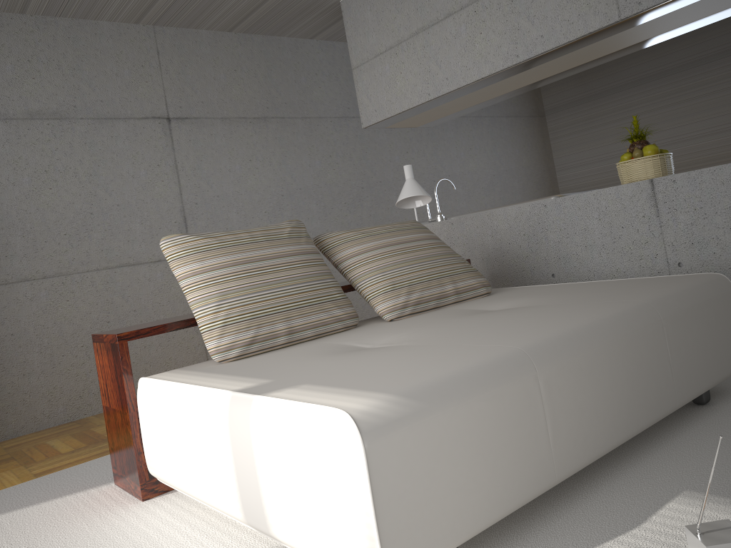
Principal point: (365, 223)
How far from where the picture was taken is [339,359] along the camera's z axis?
227cm

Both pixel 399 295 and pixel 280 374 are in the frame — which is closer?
pixel 280 374

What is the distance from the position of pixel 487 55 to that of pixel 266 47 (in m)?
2.58

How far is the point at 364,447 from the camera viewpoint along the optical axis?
1.47 metres

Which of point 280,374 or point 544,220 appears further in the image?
point 544,220

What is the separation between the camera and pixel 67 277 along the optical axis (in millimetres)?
4827

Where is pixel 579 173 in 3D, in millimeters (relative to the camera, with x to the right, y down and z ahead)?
(2915, -689, 8603)

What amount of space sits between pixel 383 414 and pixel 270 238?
169 centimetres

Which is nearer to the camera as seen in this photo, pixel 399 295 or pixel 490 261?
pixel 399 295

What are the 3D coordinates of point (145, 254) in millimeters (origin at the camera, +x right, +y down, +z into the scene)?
(-1819, 255, 5213)

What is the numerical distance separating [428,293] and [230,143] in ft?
10.6

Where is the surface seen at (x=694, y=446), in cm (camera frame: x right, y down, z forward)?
(117, 79, 225)

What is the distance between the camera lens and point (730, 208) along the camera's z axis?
3.35 metres

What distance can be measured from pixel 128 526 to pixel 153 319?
2912 mm

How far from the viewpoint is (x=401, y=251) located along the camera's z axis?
3.40m

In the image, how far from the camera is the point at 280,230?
10.5 ft

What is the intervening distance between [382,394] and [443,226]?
11.4 feet

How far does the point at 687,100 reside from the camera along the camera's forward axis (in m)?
7.40

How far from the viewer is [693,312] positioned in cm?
252

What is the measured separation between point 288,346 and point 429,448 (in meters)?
1.35

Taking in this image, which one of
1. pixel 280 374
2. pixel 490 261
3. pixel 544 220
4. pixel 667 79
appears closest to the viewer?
pixel 280 374

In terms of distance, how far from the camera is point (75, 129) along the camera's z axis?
501 cm

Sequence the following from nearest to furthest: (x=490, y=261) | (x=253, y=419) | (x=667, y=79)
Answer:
1. (x=253, y=419)
2. (x=490, y=261)
3. (x=667, y=79)
